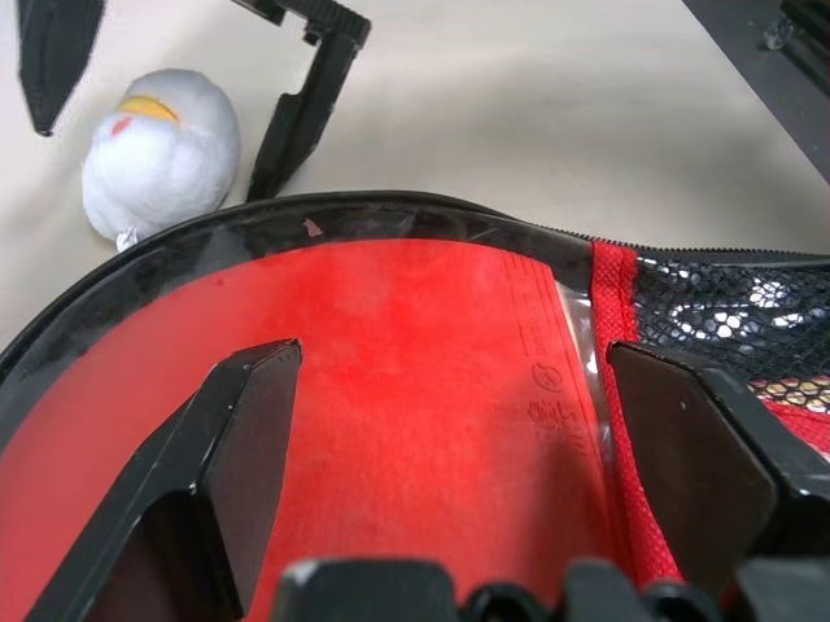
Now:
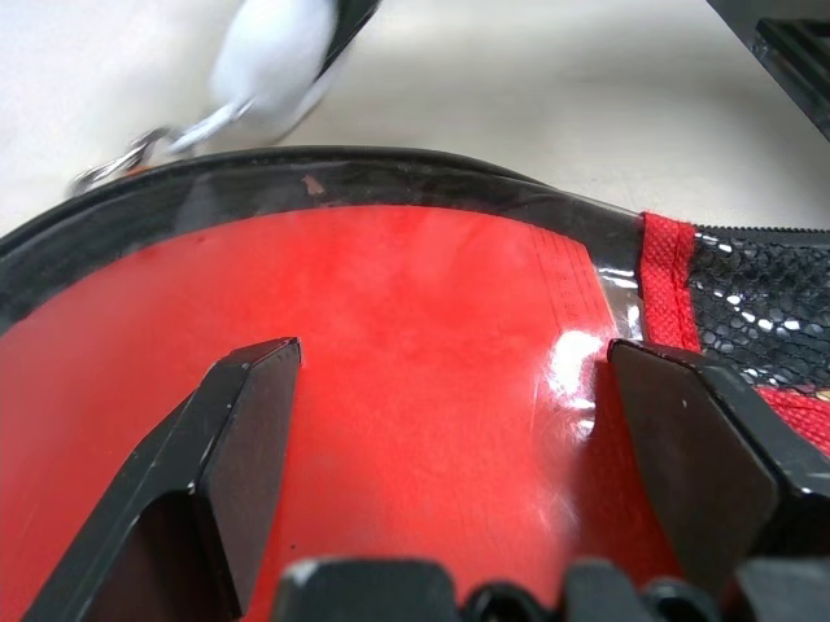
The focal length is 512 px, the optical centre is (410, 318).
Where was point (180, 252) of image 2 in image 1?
[208, 292]
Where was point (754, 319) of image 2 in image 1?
[690, 329]
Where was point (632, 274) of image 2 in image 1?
[585, 293]
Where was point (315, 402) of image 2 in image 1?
[315, 413]
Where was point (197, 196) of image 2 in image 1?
[215, 243]
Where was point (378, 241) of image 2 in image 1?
[370, 275]
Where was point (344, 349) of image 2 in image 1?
[339, 368]
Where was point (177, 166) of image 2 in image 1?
[198, 220]
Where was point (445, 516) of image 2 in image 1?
[417, 503]
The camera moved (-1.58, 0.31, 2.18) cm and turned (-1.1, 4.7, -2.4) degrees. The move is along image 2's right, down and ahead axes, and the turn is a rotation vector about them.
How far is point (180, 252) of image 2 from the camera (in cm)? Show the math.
Same point in image 1: (208, 292)
Lens distortion: small
Without the rotation = (208, 292) rotated by (1.1, -4.7, 2.4) degrees = (159, 271)
Shift in x = 159 - 180 = -21 px
Pixels from centre = 159 - 410 = -251 px
Depth = (focal length * move right - pixels from centre * move ahead) / shift = (512 * (-1.58) - (-251) * 2.18) / (-21) = (-808.96 - (-547.18)) / (-21) = -261.78 / (-21) = 12.5 cm
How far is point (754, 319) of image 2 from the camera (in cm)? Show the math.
Same point in image 1: (690, 329)
Lens distortion: small
Without the rotation = (690, 329) rotated by (1.1, -4.7, 2.4) degrees = (637, 329)
Shift in x = 637 - 754 = -117 px
Pixels from centre = 637 - 410 = 227 px
Depth = (focal length * move right - pixels from centre * move ahead) / shift = (512 * (-1.58) - 227 * 2.18) / (-117) = (-808.96 - 494.86) / (-117) = -1303.82 / (-117) = 11.1 cm
